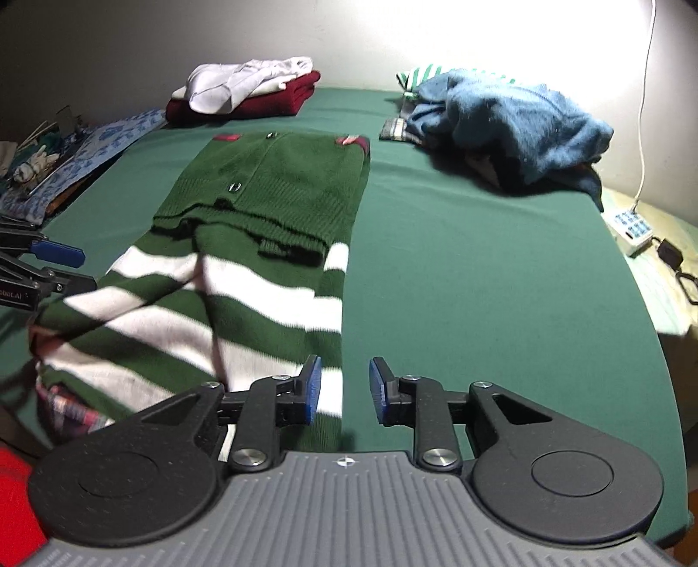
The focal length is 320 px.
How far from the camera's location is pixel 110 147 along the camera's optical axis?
54.4cm

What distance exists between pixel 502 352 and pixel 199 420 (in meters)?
0.209

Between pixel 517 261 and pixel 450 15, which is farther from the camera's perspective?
pixel 450 15

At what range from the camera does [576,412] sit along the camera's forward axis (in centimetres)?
17.4

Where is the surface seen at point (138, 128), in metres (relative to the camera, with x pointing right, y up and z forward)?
(-0.509, 0.380, 0.609)

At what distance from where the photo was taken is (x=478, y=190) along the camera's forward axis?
1.162ft

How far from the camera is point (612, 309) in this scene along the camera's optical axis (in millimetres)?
234

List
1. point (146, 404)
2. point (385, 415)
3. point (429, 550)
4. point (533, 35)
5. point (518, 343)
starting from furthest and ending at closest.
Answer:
1. point (533, 35)
2. point (518, 343)
3. point (146, 404)
4. point (385, 415)
5. point (429, 550)

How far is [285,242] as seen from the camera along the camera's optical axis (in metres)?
0.253

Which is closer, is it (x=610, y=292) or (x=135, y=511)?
(x=135, y=511)

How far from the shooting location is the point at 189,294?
227mm

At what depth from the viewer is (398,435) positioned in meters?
0.176

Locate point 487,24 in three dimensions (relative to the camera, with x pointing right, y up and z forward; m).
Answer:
(0.302, 0.552, 0.476)

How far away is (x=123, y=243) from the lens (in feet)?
0.972

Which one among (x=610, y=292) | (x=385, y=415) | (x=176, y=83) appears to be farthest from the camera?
(x=176, y=83)

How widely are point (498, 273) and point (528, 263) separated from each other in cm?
4.1

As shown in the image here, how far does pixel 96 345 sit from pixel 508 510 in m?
0.261

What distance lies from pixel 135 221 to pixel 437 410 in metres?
0.384

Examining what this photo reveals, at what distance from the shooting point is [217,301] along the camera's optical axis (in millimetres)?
210

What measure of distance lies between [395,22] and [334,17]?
0.133m

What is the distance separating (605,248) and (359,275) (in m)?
0.299

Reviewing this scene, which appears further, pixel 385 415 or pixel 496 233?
pixel 496 233

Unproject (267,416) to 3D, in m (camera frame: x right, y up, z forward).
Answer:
(-0.019, -0.032, 0.073)
